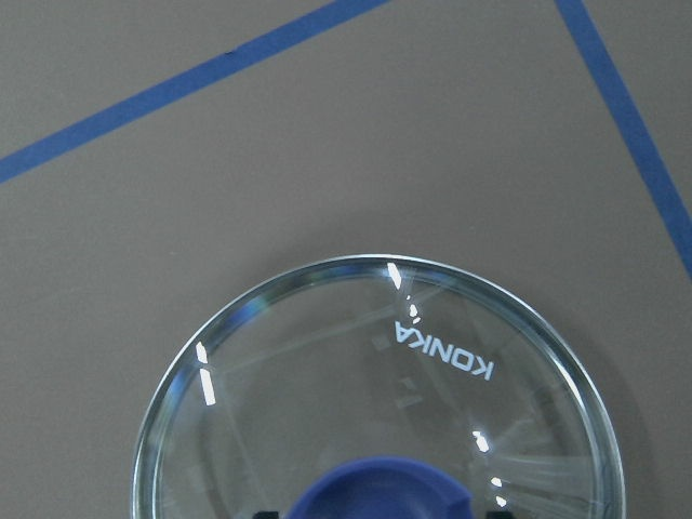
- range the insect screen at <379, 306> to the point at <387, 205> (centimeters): no insect screen visible
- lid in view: yes
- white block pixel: can't see any white block
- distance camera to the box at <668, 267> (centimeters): not in this picture
